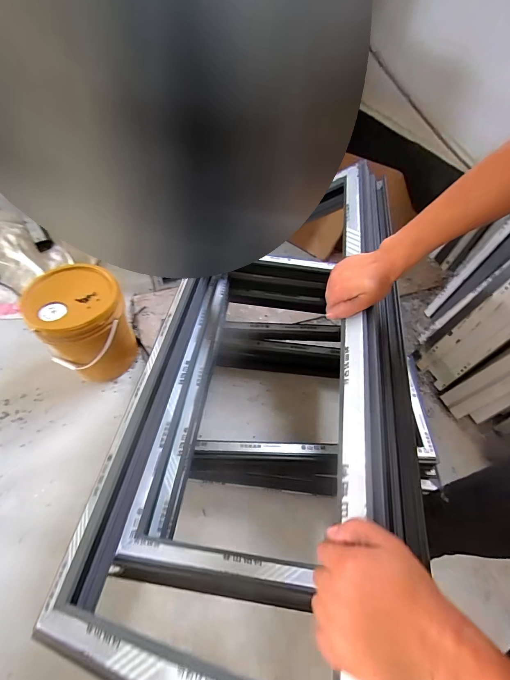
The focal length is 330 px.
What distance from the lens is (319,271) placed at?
107.9cm

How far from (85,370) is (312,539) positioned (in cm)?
98.1

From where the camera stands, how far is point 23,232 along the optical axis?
1734 mm

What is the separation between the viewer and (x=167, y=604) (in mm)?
922

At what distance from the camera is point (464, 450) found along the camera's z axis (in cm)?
120.4

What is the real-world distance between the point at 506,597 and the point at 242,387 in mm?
1002

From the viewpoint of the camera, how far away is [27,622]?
0.94 metres

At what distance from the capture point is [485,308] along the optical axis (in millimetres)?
1135

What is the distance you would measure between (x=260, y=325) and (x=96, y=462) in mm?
750

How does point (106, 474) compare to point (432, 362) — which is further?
point (432, 362)

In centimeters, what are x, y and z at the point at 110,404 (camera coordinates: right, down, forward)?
(-54.3, 24.2, 123.3)

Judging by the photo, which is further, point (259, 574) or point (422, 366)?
point (422, 366)

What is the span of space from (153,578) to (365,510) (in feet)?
1.64

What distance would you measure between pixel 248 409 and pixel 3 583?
0.90m

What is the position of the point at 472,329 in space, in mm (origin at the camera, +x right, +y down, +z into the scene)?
(781, -39, 1177)

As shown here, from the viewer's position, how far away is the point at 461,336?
1206mm

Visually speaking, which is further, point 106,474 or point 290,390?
point 290,390

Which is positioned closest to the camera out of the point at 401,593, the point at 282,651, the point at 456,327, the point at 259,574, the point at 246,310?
the point at 401,593

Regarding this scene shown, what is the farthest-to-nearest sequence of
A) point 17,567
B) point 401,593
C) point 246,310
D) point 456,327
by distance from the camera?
point 246,310
point 456,327
point 17,567
point 401,593

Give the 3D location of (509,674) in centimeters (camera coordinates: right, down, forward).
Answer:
(16.9, 22.2, 21.8)

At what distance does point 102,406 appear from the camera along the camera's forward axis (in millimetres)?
1225

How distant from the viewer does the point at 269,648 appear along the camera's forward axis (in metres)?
0.87

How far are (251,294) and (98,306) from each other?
52.3 centimetres
